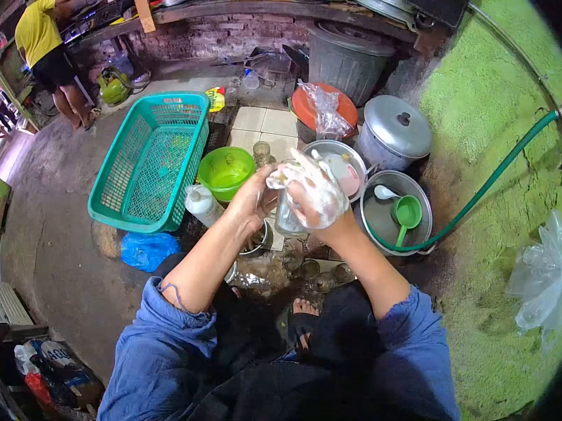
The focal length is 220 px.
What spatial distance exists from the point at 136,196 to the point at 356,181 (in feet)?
3.197

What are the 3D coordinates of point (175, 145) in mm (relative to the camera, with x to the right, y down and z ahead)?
(-498, -311, 907)

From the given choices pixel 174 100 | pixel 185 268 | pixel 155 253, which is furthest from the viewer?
pixel 174 100

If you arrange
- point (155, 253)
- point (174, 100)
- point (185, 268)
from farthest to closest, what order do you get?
point (174, 100)
point (155, 253)
point (185, 268)

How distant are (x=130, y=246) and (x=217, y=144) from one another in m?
0.606

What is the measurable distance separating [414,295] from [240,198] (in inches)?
12.51

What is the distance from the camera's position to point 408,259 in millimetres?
833

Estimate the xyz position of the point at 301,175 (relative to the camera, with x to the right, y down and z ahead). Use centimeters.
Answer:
(2.9, -4.9, 30.0)

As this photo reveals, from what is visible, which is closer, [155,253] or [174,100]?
[155,253]

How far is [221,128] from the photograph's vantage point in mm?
974

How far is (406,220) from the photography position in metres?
0.813

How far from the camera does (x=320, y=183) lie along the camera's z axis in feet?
0.958

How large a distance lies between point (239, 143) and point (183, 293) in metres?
0.938

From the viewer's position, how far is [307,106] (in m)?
0.850

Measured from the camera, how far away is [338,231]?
1.018 ft

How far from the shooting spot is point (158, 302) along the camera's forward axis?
25.8 cm

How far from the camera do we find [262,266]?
34.69 inches

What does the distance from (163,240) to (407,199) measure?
40.13 inches

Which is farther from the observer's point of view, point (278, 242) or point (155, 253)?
point (278, 242)

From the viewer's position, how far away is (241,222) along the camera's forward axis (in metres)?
0.312

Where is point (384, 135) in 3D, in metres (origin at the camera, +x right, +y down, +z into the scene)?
(0.386, -0.273, 0.700)

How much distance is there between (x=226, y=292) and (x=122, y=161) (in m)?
0.787
